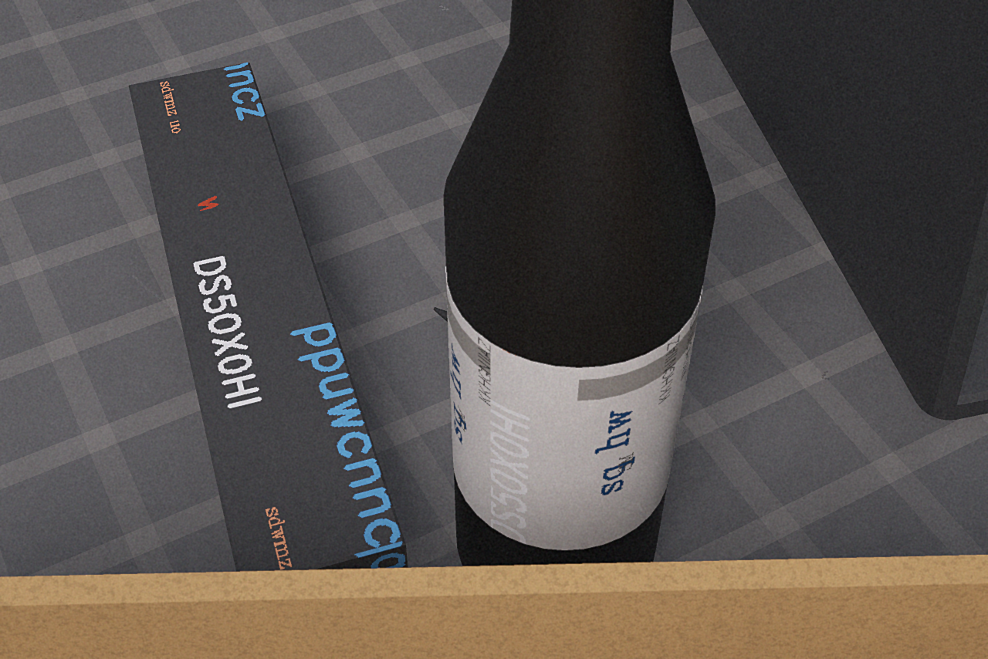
estimated depth of point (x=685, y=126) ... 0.266 meters
real distance point (x=685, y=126) to the box seen at (x=261, y=335) ... 0.174 meters
extra depth of point (x=824, y=224) over point (x=493, y=570) ... 0.219 meters
straight-line distance point (x=647, y=484) to point (x=528, y=633) ... 0.087 meters
